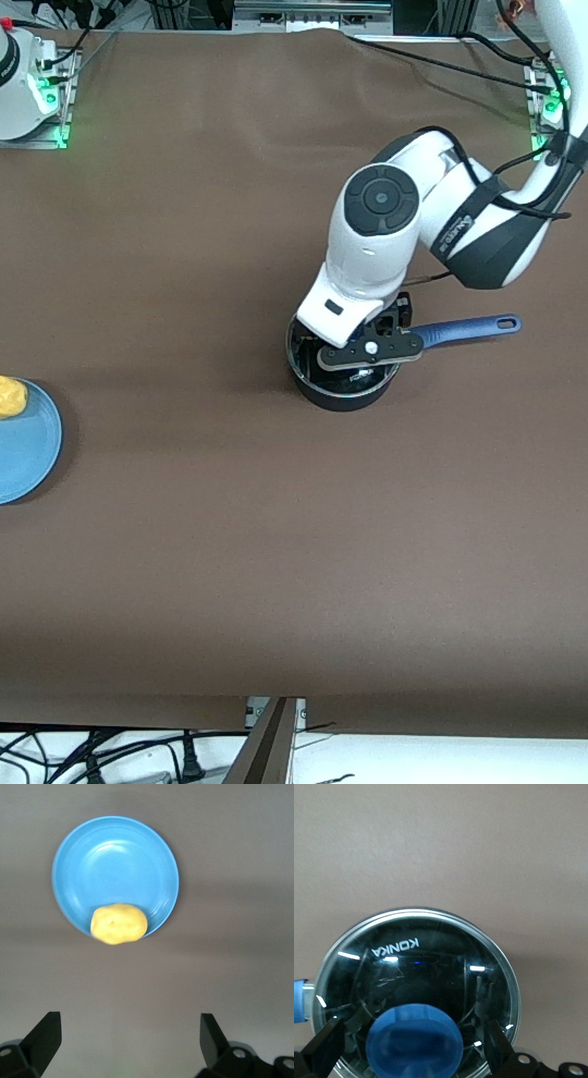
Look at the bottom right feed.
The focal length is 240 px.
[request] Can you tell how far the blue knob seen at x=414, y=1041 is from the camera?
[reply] Roughly 0.140 m from the viewpoint.
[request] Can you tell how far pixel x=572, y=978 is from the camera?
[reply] Roughly 0.287 m from the viewpoint.
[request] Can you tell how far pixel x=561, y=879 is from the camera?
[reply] Roughly 0.270 m from the viewpoint.
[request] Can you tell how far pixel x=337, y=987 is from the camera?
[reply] Roughly 0.171 m from the viewpoint.
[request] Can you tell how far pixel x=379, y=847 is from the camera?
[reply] Roughly 0.253 m from the viewpoint.
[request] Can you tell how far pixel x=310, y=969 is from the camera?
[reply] Roughly 0.266 m from the viewpoint.
